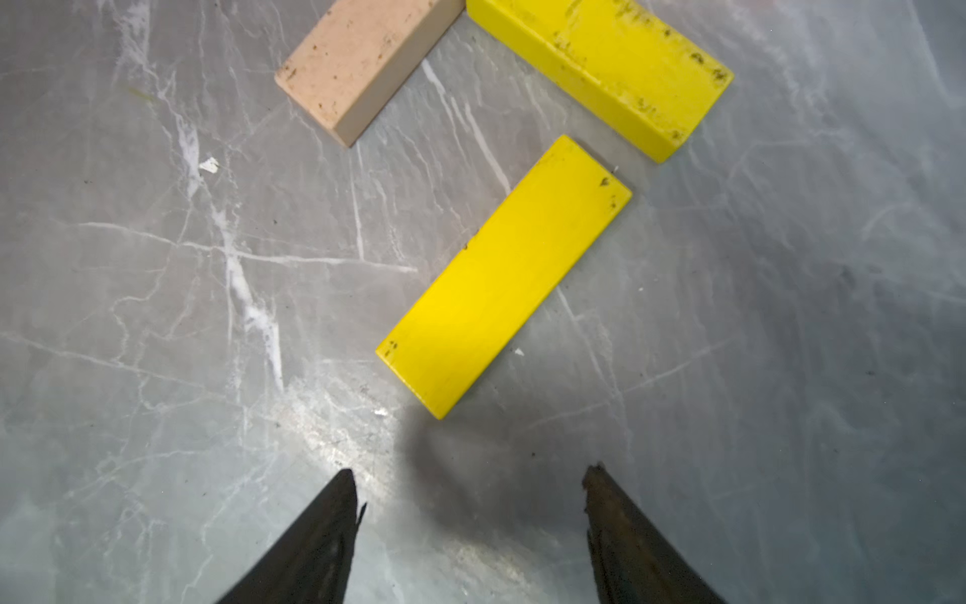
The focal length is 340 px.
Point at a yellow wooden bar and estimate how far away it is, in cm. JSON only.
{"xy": [565, 202], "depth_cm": 11.1}
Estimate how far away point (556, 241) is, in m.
0.11
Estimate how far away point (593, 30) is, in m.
0.11
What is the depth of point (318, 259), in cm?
12.9
